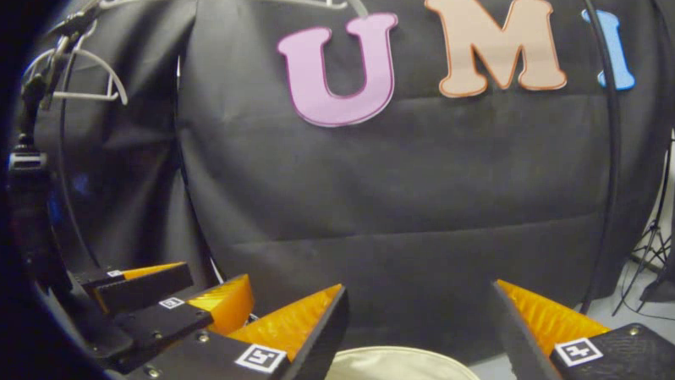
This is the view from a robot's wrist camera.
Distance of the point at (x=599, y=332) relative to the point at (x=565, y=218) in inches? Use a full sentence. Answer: The actual distance between the point at (x=565, y=218) and the point at (x=599, y=332) is close to 27.1 inches.
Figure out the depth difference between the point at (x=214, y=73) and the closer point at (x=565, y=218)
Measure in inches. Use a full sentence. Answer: With the point at (x=565, y=218) set to zero depth, the point at (x=214, y=73) sits at 4.5 inches.
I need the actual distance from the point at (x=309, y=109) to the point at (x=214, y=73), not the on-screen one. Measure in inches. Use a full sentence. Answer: As the crow flies, the point at (x=309, y=109) to the point at (x=214, y=73) is 12.9 inches.
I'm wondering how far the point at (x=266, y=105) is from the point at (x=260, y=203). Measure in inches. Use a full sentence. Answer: The vector from the point at (x=260, y=203) to the point at (x=266, y=105) has a length of 10.8 inches.
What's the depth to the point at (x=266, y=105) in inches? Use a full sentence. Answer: The distance between the lens and the point at (x=266, y=105) is 24.8 inches.
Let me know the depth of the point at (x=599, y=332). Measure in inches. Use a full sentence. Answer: The estimated depth of the point at (x=599, y=332) from the camera is 2.1 inches.
